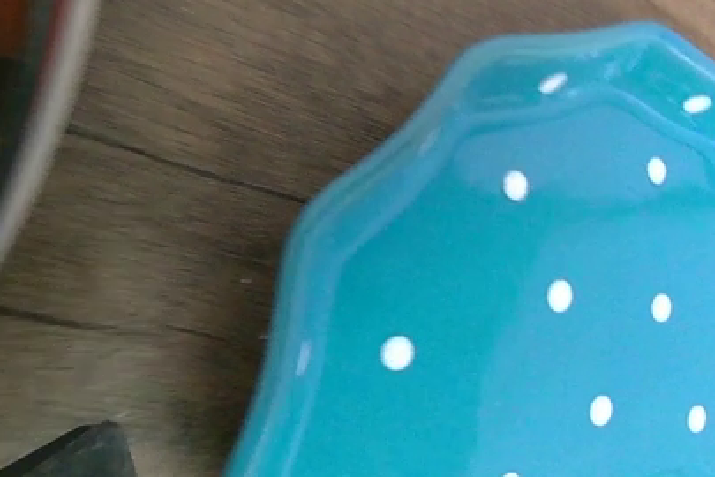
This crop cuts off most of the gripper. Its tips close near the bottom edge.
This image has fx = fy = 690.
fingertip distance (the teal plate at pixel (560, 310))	8.3 centimetres
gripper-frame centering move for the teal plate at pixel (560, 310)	2.7 centimetres right, then 2.3 centimetres down
